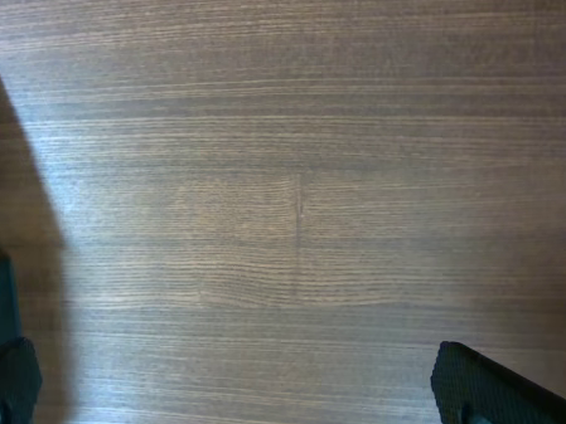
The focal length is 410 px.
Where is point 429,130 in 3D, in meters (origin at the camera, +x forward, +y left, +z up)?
(0.314, -0.107, 0.061)

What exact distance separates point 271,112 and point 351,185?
81mm

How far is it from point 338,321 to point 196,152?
17.0 centimetres

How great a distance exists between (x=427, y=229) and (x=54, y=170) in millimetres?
292

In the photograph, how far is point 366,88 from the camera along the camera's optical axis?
0.311 m

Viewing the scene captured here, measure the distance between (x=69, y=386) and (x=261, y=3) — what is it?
34.0 centimetres

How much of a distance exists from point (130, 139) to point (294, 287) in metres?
0.171

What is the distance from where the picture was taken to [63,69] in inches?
11.84

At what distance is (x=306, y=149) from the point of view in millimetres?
312

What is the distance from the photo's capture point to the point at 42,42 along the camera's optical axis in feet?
0.980

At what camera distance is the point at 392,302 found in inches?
12.66

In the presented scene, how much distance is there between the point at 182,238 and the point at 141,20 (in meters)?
0.170

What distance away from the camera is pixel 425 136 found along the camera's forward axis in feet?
1.032

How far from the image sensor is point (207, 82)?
12.04 inches

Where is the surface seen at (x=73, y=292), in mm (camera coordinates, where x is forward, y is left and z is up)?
(312, 168, -65)

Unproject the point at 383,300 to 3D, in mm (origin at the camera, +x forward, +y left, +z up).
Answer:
(321, -75, -67)

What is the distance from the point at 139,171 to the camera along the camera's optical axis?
1.010 ft

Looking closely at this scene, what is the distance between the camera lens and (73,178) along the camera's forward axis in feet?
1.005
